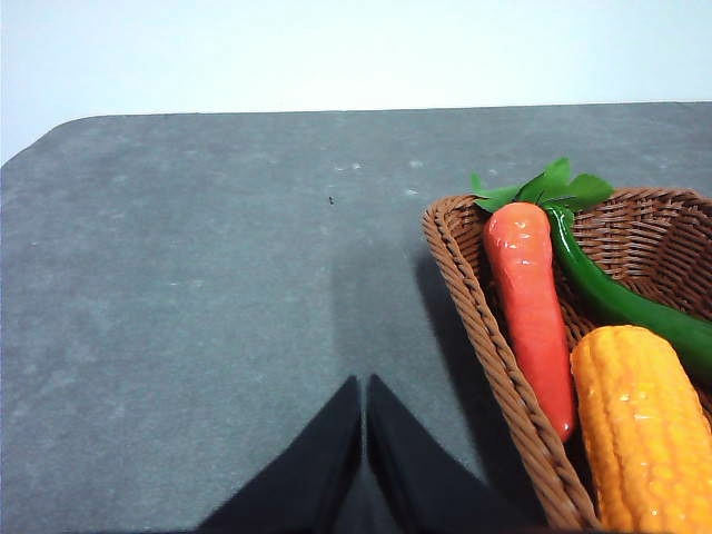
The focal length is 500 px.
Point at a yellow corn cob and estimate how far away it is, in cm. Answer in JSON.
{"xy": [643, 423], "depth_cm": 19.2}
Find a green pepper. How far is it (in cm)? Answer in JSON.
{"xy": [609, 299], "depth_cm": 29.4}
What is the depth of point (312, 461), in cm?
8.5
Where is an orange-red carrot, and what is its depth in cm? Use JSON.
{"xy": [517, 241], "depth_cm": 29.1}
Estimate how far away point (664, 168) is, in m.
0.55
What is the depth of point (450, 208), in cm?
32.4
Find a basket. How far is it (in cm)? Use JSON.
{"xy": [649, 236], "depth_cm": 34.9}
